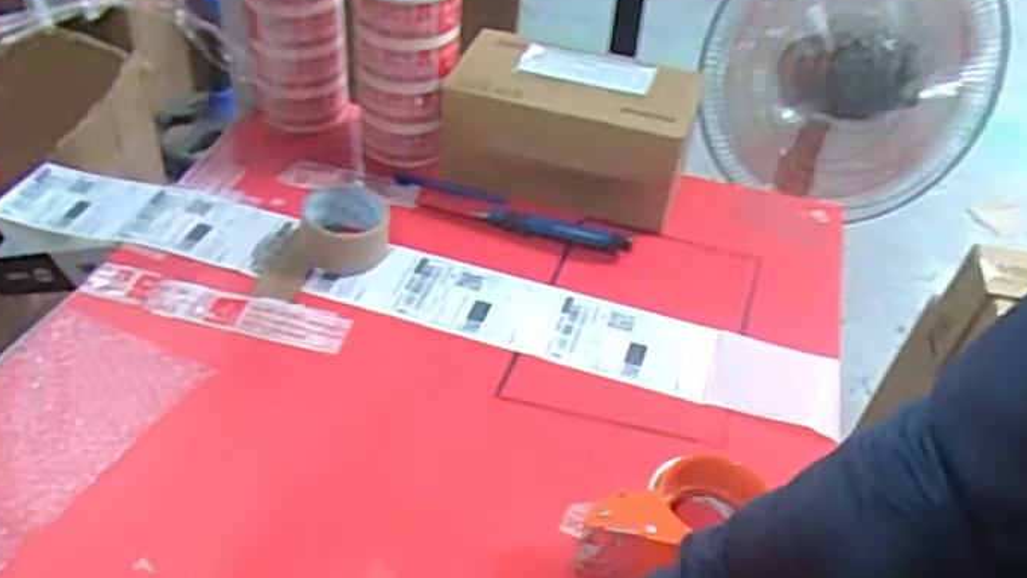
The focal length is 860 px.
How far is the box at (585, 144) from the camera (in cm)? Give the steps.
Opposite edges: (441, 105), (686, 157)
Real span ~ 27.4 cm
Span in the image = sqrt((686 - 441)**2 + (157 - 105)**2) = 250 px
Depth = focal length * real span / span in the image = 860 * 27.4 / 250 = 94.3 cm
